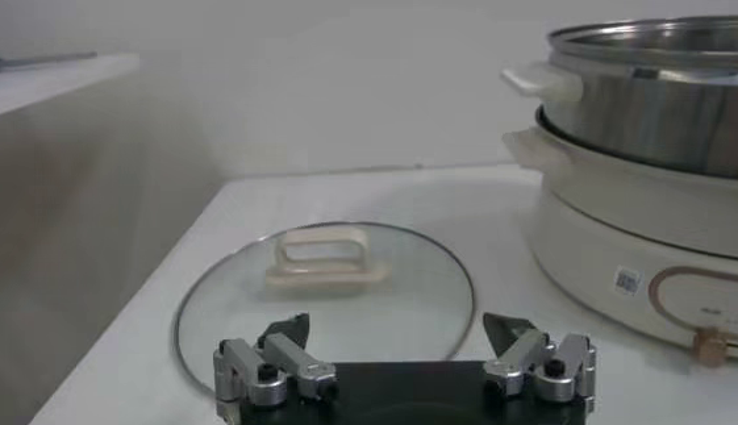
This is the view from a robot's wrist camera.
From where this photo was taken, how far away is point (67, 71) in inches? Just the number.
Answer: 17.4
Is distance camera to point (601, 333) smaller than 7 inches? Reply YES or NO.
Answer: NO
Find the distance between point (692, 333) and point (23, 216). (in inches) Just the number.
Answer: 37.9
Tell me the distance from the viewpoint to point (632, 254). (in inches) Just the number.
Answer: 12.8
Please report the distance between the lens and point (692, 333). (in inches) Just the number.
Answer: 12.4
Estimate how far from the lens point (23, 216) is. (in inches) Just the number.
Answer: 29.9
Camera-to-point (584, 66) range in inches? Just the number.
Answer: 12.6
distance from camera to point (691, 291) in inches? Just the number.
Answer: 12.0
